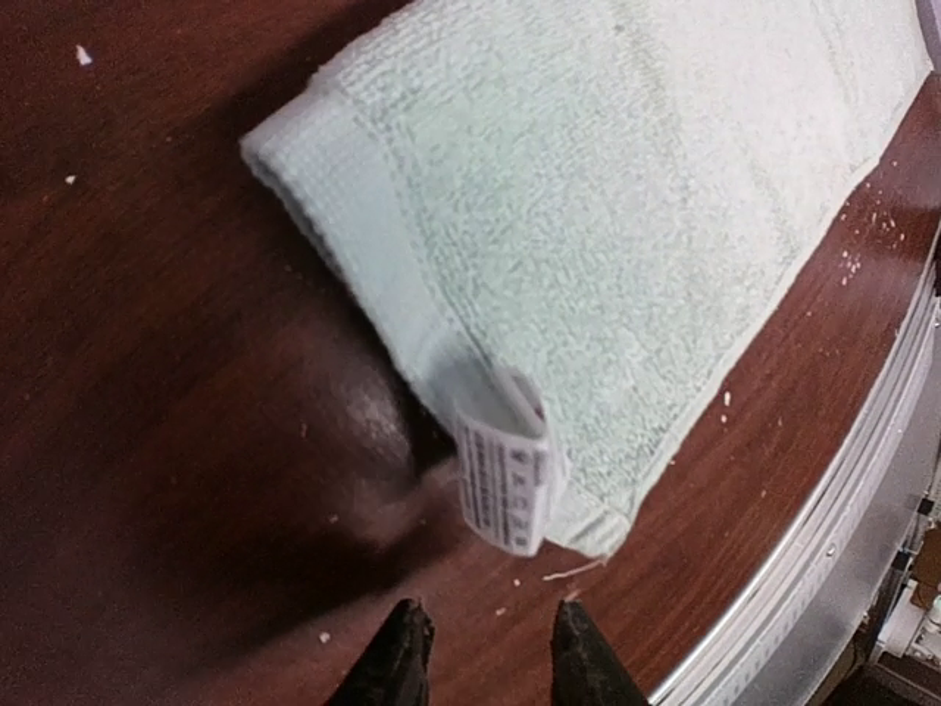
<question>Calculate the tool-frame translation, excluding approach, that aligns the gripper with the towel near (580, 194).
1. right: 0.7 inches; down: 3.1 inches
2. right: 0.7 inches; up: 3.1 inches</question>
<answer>2.</answer>
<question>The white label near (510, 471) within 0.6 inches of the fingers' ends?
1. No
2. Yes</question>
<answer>1.</answer>
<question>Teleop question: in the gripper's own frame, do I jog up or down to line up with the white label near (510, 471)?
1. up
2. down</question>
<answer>1.</answer>
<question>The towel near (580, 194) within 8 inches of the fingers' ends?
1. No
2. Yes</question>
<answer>2.</answer>
